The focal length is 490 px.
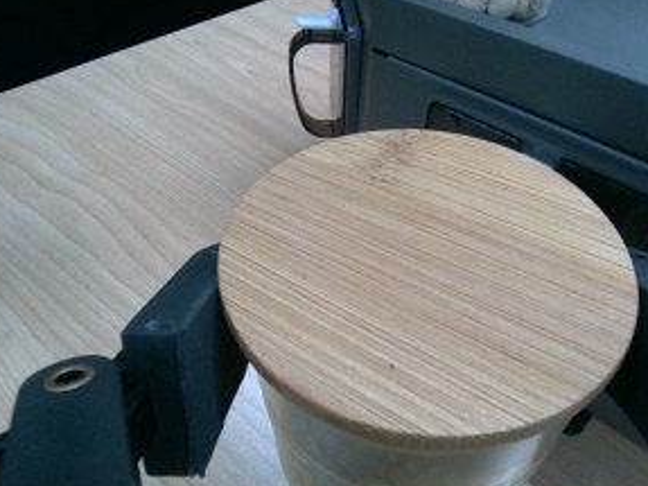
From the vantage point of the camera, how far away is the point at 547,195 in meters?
0.073

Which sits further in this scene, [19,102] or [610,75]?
[19,102]

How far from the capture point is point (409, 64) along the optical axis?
16.9 cm

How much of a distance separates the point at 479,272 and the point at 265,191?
0.035 m

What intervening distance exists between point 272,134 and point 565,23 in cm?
21.2

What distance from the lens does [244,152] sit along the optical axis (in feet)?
1.129

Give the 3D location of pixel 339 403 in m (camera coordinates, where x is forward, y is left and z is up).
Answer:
(0.053, -0.002, -0.017)

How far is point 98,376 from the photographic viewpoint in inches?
2.58

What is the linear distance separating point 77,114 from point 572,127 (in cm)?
35.2

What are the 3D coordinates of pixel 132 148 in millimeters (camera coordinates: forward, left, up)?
(347, 130, 65)

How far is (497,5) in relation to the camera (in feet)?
0.614

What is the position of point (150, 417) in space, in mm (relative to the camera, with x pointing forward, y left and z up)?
(69, 24, -24)

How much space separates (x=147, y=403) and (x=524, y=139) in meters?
0.129

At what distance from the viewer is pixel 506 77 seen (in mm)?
145

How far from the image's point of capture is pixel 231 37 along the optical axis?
1.526 ft

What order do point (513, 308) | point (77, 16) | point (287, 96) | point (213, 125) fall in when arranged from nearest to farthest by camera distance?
point (513, 308)
point (213, 125)
point (287, 96)
point (77, 16)

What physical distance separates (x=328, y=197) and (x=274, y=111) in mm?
320

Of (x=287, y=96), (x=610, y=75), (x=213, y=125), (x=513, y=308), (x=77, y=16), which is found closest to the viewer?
(x=513, y=308)

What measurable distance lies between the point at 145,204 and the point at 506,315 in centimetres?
28.3

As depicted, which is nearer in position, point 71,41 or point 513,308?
point 513,308

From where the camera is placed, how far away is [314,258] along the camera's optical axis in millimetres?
67

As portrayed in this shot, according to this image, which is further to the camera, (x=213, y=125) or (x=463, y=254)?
(x=213, y=125)

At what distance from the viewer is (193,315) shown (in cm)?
7.0
